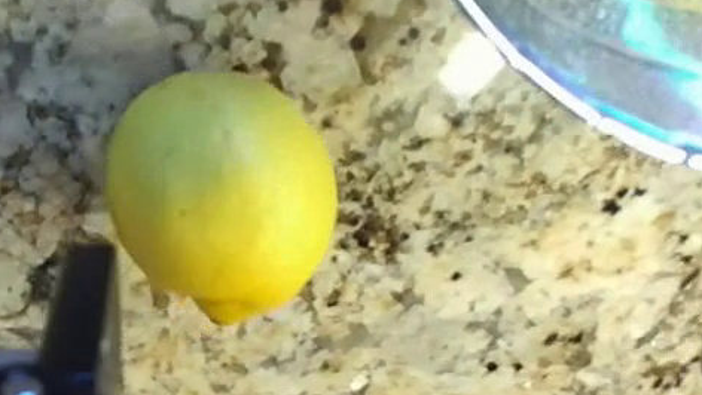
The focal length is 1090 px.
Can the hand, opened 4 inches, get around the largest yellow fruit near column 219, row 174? yes
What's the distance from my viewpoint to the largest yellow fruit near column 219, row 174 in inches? Maybe 10.3 inches.
